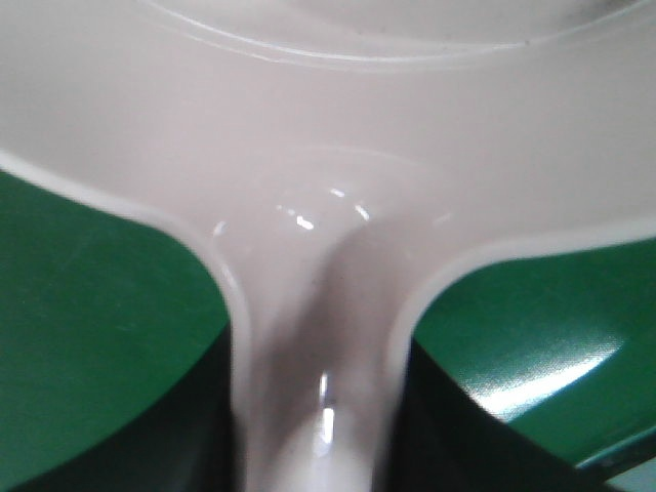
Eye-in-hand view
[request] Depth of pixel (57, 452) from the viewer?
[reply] 274 mm
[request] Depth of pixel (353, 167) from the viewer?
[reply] 121 mm
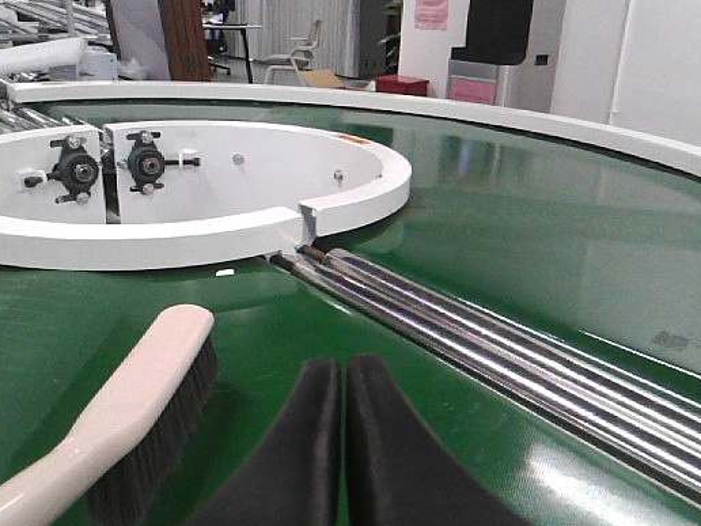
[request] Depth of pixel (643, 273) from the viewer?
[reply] 692 mm
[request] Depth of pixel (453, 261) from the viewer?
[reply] 703 mm
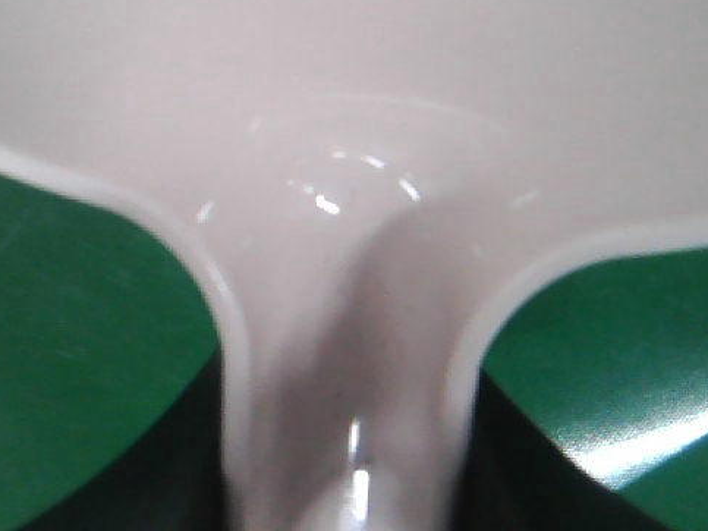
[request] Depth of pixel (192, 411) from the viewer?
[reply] 91 mm
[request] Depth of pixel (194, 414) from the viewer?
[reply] 90 mm
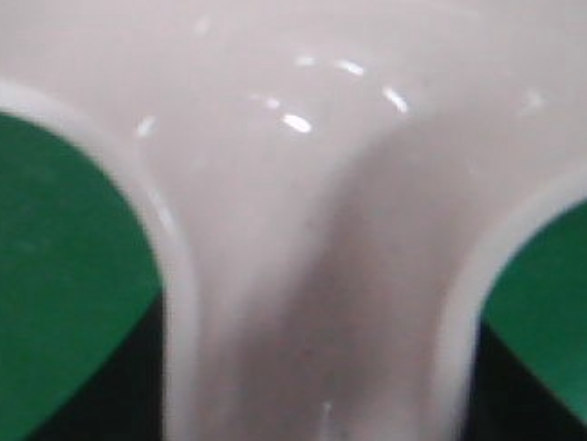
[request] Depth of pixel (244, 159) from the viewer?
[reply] 118 mm
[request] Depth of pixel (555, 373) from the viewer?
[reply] 227 mm
